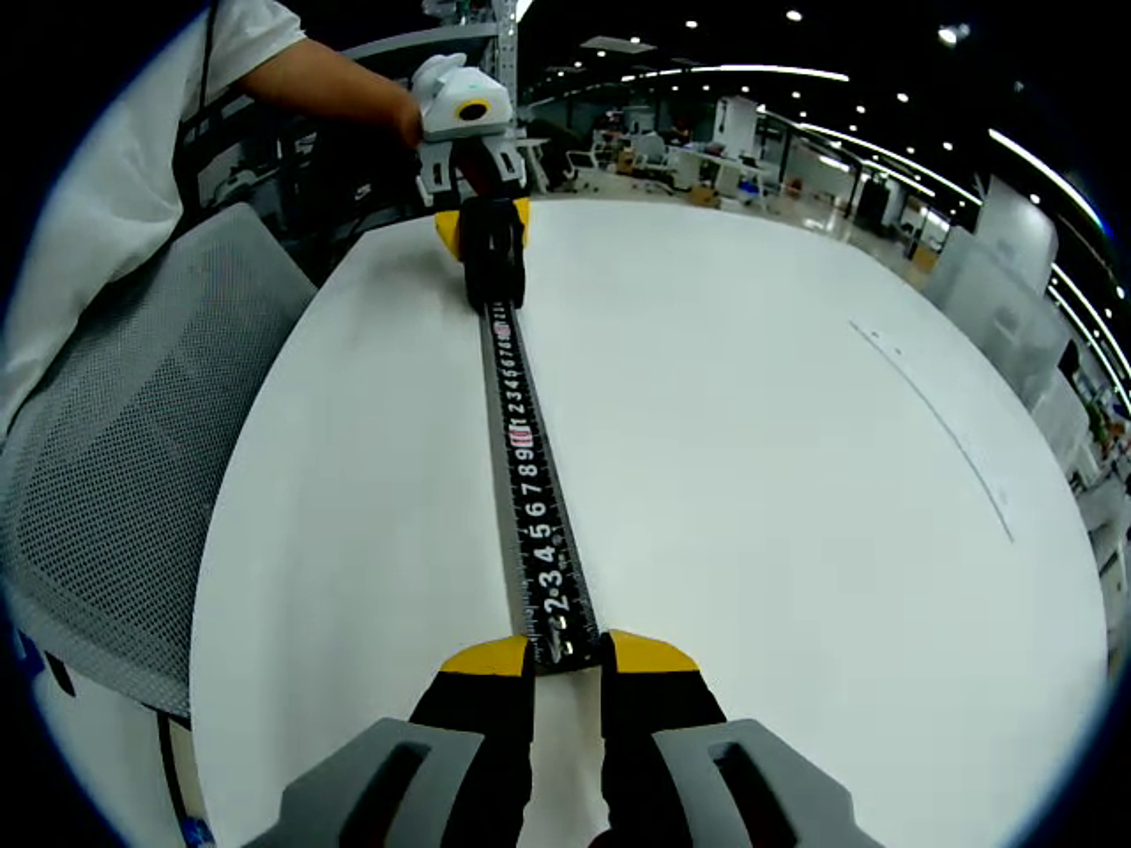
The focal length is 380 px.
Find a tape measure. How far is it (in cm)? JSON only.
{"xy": [559, 622], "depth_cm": 11.2}
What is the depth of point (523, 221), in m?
0.275
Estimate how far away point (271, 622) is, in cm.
11.5
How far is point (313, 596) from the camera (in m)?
0.127
